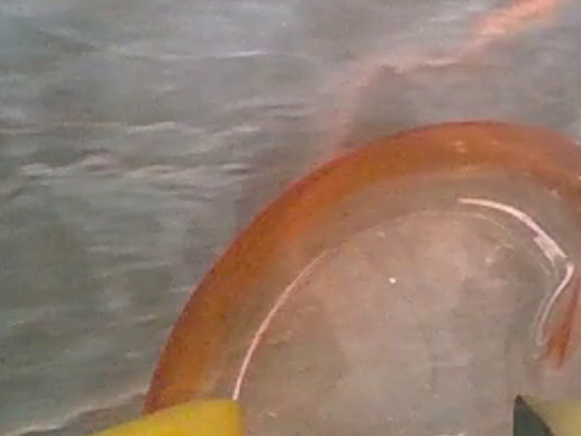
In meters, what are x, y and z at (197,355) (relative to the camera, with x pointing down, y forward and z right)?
(0.021, 0.144, -0.014)

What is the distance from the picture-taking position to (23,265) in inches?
5.29

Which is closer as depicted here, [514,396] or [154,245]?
[154,245]

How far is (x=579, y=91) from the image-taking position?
0.16 m

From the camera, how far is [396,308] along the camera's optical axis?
15.5 cm

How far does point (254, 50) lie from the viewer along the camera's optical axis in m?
0.14

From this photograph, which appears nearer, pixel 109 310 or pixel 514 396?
pixel 109 310

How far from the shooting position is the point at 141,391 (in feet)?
0.47

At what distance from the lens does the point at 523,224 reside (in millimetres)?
160

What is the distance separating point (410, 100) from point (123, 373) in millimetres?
63

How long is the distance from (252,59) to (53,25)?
3.0cm

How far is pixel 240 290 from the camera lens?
14.5 cm

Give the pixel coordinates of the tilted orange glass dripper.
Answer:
(349, 315)

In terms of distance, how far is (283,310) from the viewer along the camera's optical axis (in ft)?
0.49

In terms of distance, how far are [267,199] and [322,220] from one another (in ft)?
0.03

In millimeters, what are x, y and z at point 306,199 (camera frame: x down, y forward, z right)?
(-3, 146, 3)

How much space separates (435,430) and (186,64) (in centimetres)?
7.7
